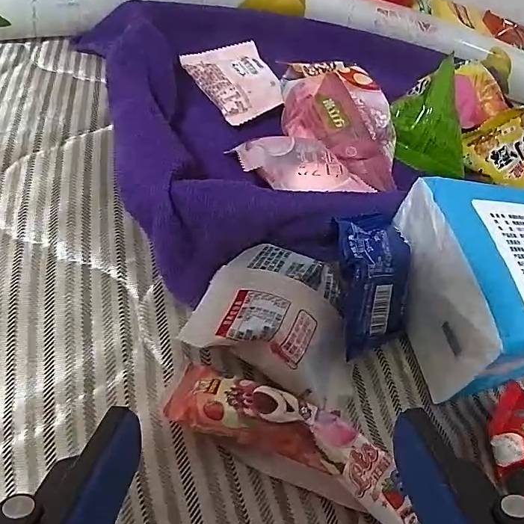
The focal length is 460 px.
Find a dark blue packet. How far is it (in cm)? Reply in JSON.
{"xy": [371, 279], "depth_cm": 17.7}
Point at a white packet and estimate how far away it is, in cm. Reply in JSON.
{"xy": [267, 314], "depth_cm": 17.0}
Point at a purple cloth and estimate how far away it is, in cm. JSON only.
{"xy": [170, 137], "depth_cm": 19.0}
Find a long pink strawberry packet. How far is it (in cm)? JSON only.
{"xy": [275, 435], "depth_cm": 15.0}
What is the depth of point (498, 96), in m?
0.316
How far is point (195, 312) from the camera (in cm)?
17.6
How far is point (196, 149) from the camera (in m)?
0.239
